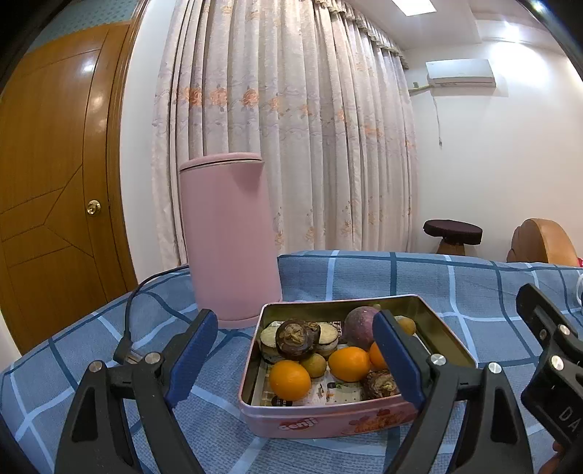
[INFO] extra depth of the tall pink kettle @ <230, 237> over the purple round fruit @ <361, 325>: 4.5 centimetres
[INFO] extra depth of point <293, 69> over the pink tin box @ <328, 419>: 84.5 centimetres
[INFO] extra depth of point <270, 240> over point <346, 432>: 18.2 centimetres
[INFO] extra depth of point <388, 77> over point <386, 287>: 125.2 centimetres
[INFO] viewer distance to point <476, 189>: 173.6 centimetres
